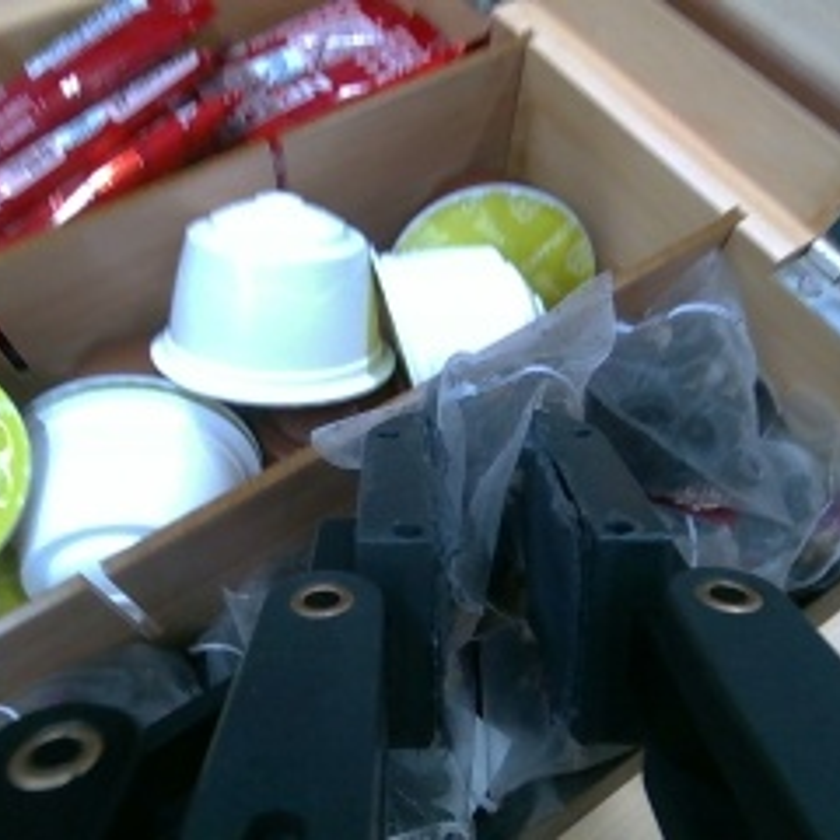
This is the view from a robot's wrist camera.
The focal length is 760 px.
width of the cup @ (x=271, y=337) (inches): 1.6
